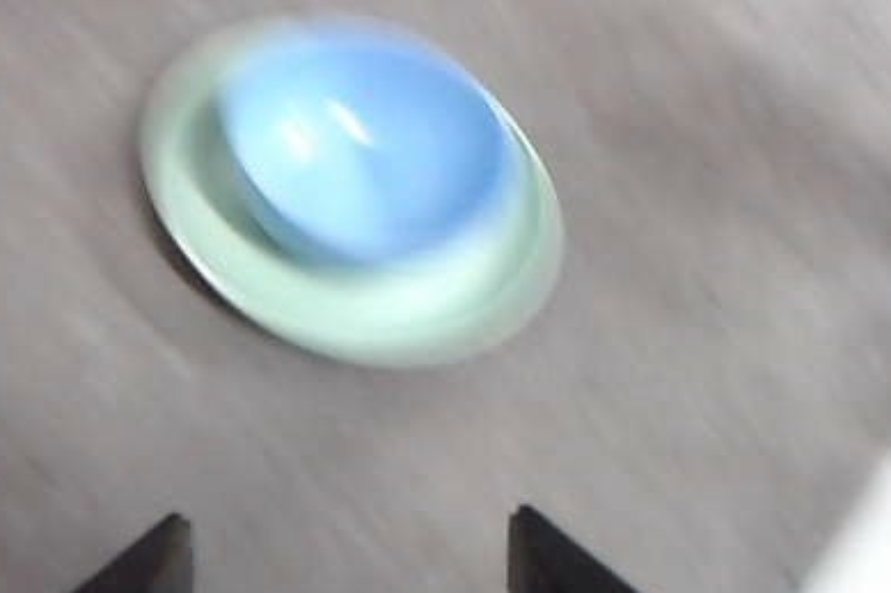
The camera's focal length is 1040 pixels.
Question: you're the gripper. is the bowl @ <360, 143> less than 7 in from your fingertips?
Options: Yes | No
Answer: No

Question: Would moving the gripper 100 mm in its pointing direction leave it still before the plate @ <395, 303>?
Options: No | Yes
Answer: Yes

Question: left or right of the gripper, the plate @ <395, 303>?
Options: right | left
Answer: right

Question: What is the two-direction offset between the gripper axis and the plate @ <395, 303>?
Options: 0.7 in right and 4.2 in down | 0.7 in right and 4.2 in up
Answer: 0.7 in right and 4.2 in down

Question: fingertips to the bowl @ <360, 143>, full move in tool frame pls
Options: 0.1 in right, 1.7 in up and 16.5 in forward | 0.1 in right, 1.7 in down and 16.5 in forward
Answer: 0.1 in right, 1.7 in down and 16.5 in forward

